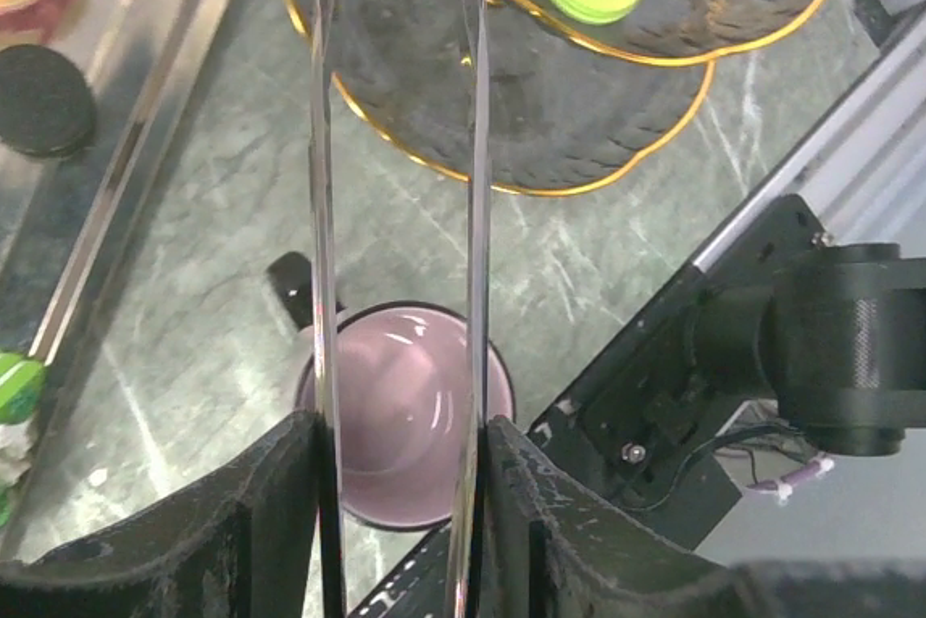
In a selfie-style mirrored version of this photo, is the black treat on the right side? -> yes
With a left-right mirroring error, which side of the gripper would the black treat show up on in the camera image, left or right? -> right
